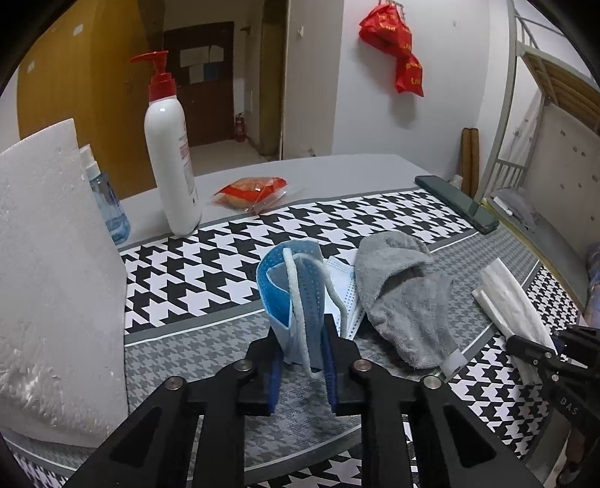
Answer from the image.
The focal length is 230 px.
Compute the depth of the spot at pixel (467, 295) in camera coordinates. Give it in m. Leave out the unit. 0.184
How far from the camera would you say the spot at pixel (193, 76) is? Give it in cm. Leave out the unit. 225.4
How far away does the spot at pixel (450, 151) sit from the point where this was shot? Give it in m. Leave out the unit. 1.549
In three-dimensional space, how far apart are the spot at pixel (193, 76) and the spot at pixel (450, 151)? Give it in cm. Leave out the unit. 340.7
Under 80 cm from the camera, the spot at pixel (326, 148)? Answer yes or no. no
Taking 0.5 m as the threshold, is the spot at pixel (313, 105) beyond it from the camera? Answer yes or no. yes
